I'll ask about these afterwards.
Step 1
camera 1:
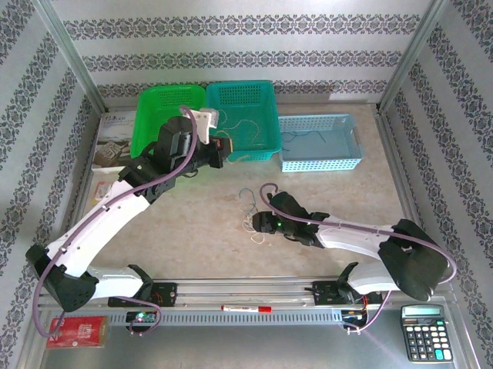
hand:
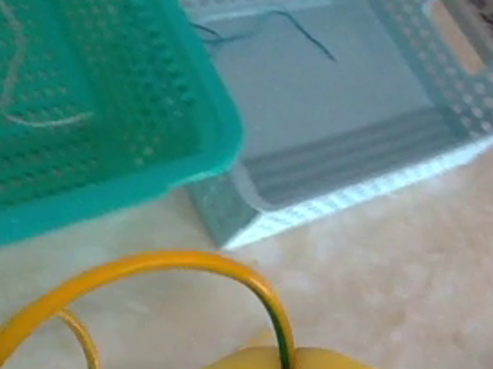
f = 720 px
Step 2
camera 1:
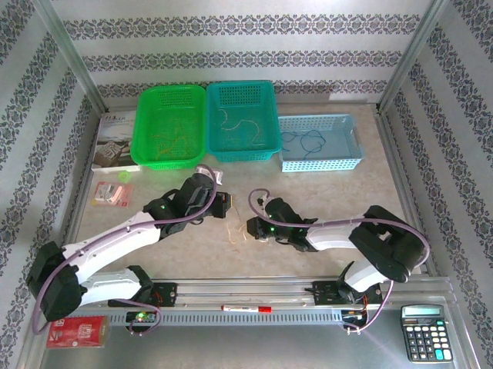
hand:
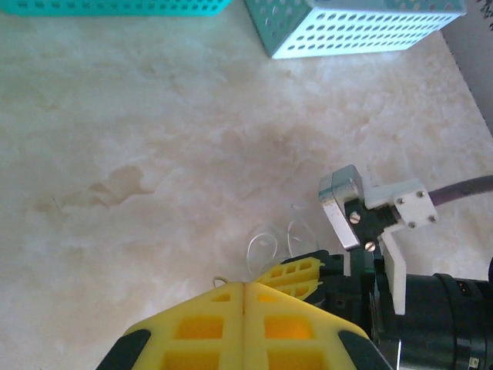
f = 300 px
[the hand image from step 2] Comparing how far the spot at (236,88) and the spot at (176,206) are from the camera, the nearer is the spot at (176,206).
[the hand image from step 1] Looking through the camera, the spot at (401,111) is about 0.624 metres away.
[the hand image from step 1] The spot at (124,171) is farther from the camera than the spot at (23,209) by 0.143 metres.
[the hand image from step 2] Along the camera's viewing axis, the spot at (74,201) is 0.214 metres out.
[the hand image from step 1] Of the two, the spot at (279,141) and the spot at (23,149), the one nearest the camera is the spot at (23,149).
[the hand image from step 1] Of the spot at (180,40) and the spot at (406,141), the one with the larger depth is the spot at (406,141).
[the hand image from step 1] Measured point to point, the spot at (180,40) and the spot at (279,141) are 0.152 metres apart.
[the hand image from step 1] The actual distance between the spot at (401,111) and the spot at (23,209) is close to 0.381 metres.
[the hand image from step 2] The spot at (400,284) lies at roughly 0.173 metres from the camera.
